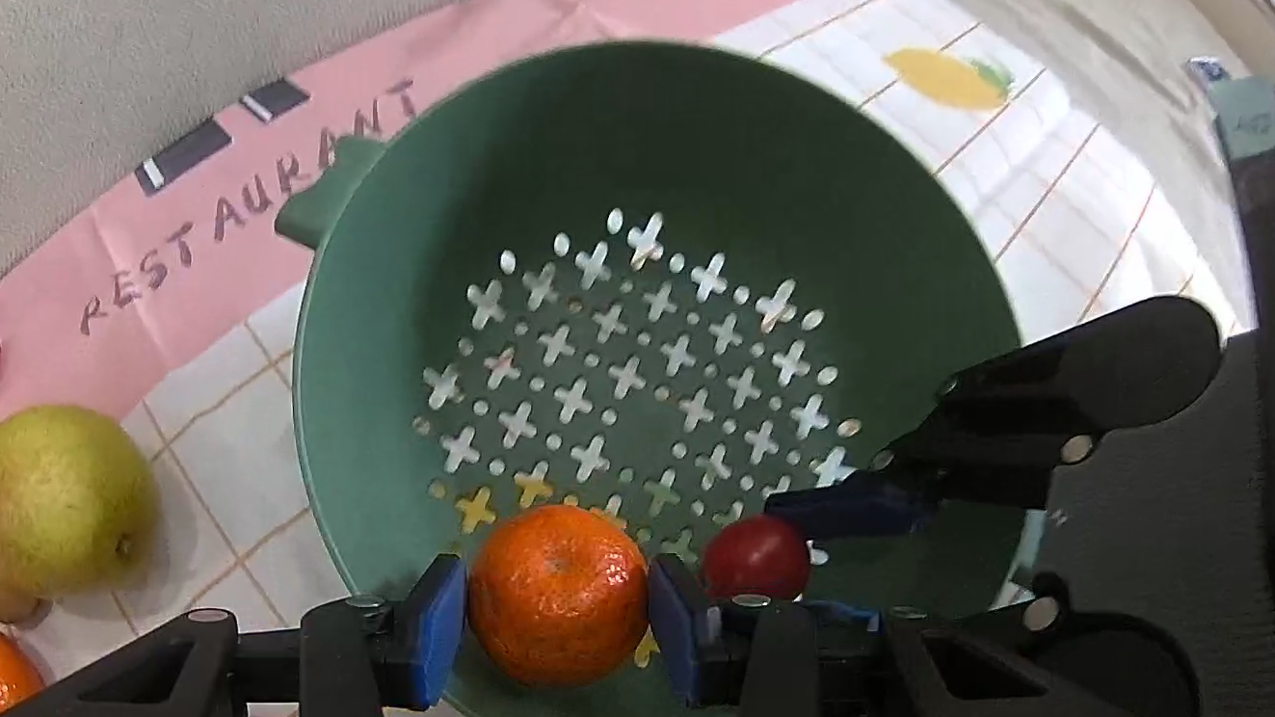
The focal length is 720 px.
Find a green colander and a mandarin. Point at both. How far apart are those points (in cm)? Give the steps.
Green colander: pixel (899, 163), depth ≈ 19.9 cm
Mandarin: pixel (559, 594), depth ≈ 14.1 cm
Gap in the image plane ≈ 15.4 cm
Depth gap = 19.9 − 14.1 = 5.8 cm
Total distance = √(gap in the image plane² + depth gap²) = √(15.4² + 5.8²) = 16.5 cm
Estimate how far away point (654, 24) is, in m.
0.312
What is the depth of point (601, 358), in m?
0.250
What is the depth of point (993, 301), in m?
0.188
